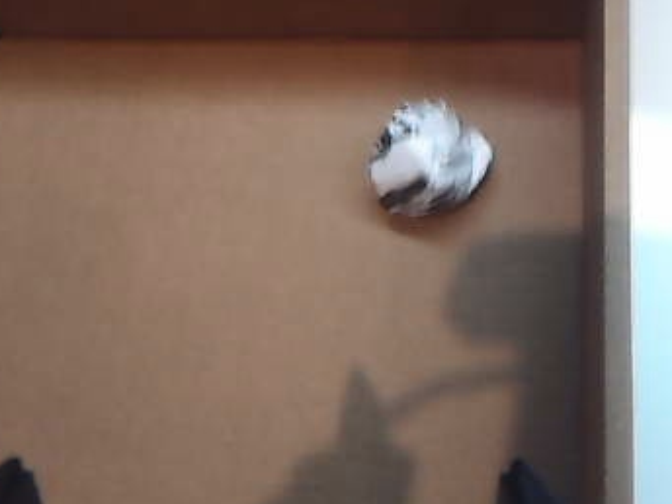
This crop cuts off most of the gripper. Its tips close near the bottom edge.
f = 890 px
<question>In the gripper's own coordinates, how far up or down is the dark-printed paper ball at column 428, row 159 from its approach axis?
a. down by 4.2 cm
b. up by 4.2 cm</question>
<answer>a</answer>
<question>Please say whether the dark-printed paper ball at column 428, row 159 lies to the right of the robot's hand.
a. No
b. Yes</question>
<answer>b</answer>
